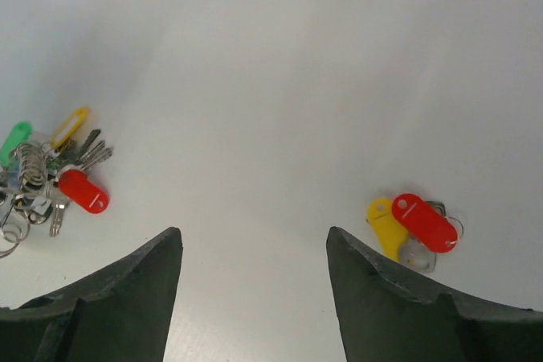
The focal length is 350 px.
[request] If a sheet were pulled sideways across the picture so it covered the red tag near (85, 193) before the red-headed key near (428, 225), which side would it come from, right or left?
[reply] Left
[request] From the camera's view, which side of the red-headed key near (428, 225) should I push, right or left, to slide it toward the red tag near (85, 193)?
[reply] Right
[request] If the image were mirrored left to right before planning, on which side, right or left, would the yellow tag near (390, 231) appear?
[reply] Left
